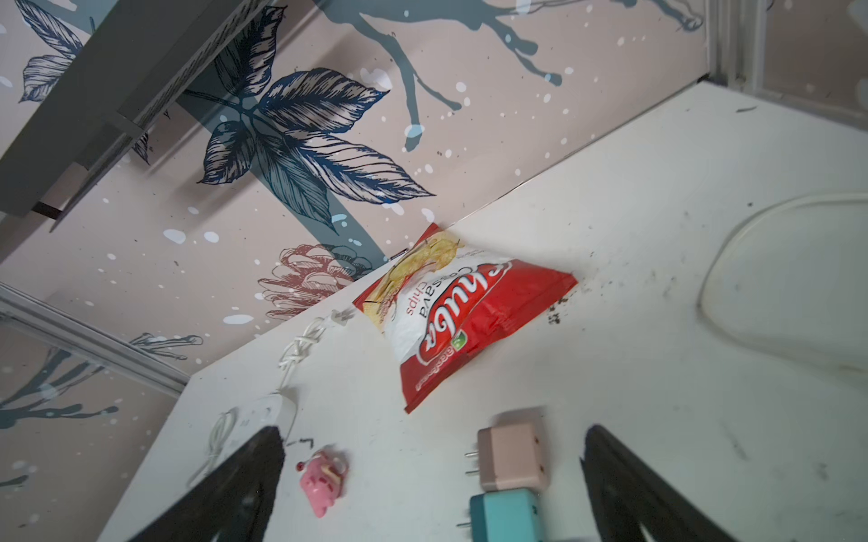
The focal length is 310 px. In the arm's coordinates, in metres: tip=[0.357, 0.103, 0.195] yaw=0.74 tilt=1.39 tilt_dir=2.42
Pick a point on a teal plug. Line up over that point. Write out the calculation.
Teal plug: pixel (504, 512)
Going straight down, the gripper lands: below the picture
Offset right in the picture ≈ -0.039 m
Offset up in the picture ≈ 0.019 m
Picture right, in the arm's axes = (cos(yaw), sin(yaw)) = (cos(0.74), sin(0.74)) = (0.738, 0.674)
Picture up, in the arm's axes = (-sin(yaw), cos(yaw)) = (-0.674, 0.738)
Move = offset right × picture right + offset up × picture up = -0.039 × (0.738, 0.674) + 0.019 × (-0.674, 0.738) = (-0.042, -0.012) m
Goal = tip + move = (0.357, 0.103) + (-0.042, -0.012) = (0.315, 0.091) m
Length of the move = √((-0.042)² + (-0.012)²) = 0.044 m
Lined up before moving (within 0.02 m)? 0.044 ≥ 0.02, so no
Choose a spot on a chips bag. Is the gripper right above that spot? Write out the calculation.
Chips bag: pixel (456, 296)
Going straight down, the gripper lands: below the picture
Offset right in the picture ≈ -0.042 m
Offset up in the picture ≈ 0.183 m
Picture right, in the arm's axes = (cos(yaw), sin(yaw)) = (cos(0.74), sin(0.74)) = (0.738, 0.674)
Picture up, in the arm's axes = (-sin(yaw), cos(yaw)) = (-0.674, 0.738)
Move = offset right × picture right + offset up × picture up = -0.042 × (0.738, 0.674) + 0.183 × (-0.674, 0.738) = (-0.154, 0.107) m
Goal = tip + move = (0.357, 0.103) + (-0.154, 0.107) = (0.203, 0.210) m
Length of the move = √((-0.154)² + 0.107²) = 0.188 m
Lined up (within 0.02 m)? 0.188 ≥ 0.02, so no
